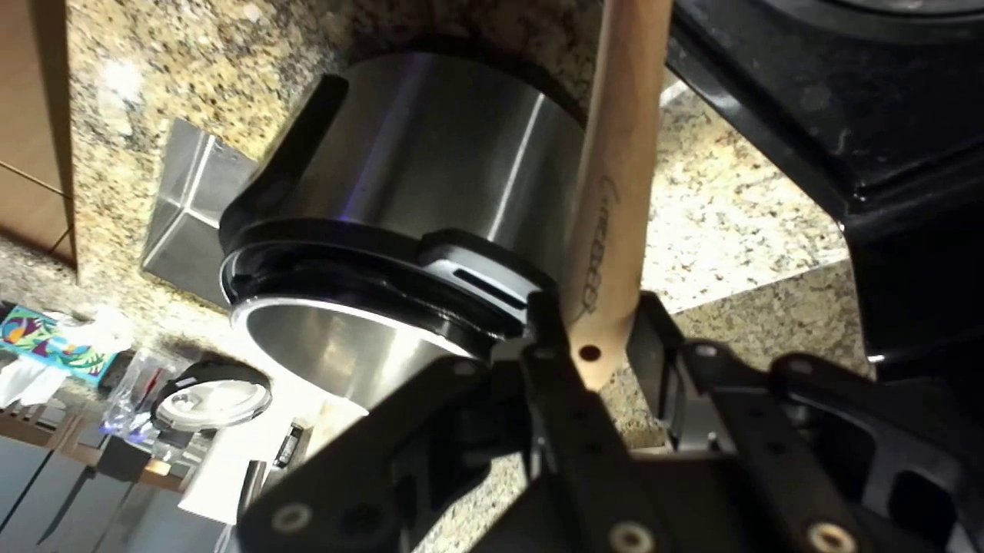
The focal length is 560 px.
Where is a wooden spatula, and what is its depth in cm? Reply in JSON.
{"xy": [618, 176], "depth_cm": 15.1}
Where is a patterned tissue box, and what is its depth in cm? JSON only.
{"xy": [58, 345], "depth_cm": 128.3}
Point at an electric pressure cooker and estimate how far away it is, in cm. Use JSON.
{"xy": [446, 146], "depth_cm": 31.9}
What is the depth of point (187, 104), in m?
0.523
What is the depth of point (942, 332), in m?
0.289
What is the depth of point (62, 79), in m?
1.182
